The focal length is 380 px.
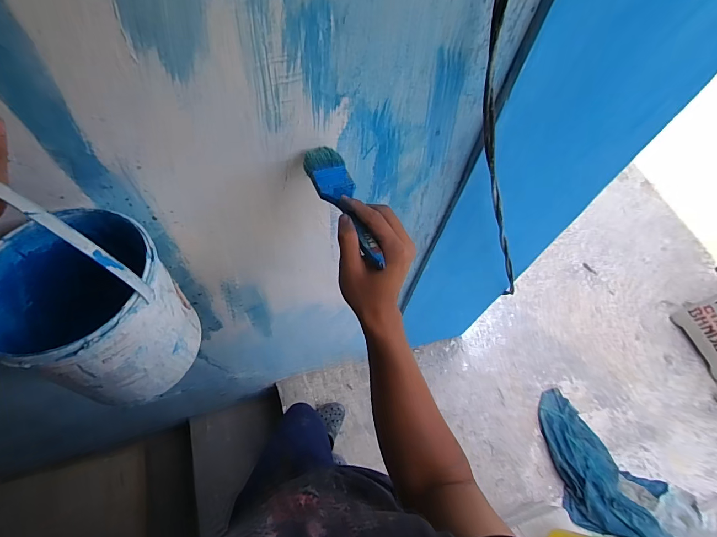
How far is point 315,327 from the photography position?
1.43 metres

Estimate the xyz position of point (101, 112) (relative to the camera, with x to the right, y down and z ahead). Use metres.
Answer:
(-0.236, -0.143, 0.340)

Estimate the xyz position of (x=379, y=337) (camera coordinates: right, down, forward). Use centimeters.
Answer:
(2.2, 7.9, 43.0)

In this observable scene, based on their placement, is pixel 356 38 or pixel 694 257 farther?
pixel 694 257

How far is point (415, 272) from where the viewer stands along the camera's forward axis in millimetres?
911

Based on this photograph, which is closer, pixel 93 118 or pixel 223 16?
pixel 223 16

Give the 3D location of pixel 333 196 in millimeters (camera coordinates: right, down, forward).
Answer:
(-29, -80, 422)

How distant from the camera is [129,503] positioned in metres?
1.45

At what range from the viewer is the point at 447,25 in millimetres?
381

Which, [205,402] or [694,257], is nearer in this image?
[205,402]

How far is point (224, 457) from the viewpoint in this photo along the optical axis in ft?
4.83

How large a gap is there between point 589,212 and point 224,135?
1.84 m

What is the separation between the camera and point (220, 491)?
1.44m

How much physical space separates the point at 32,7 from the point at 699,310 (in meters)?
1.98

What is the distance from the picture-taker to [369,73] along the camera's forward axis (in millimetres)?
399

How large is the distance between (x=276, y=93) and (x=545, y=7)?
11.04 inches

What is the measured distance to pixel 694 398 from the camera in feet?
4.81

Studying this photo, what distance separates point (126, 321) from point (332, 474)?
0.33 m

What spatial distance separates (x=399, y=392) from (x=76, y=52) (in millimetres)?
436

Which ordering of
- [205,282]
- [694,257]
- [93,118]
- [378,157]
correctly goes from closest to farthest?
1. [93,118]
2. [378,157]
3. [205,282]
4. [694,257]

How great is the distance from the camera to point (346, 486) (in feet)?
1.60

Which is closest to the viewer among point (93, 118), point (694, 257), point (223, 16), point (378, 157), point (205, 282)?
point (223, 16)

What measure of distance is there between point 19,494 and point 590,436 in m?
1.98
